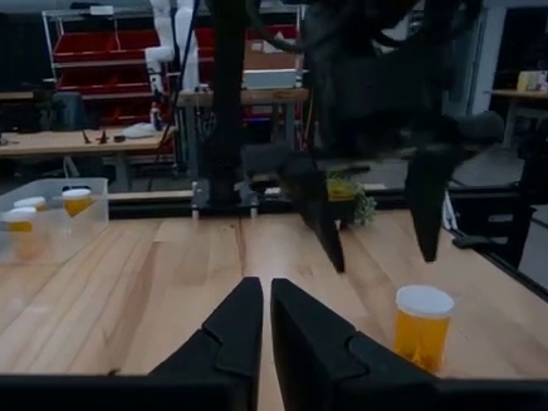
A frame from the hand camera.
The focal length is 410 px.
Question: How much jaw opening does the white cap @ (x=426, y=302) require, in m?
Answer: About 0.046 m.

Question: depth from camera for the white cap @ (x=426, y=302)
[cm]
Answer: About 33.6 cm.

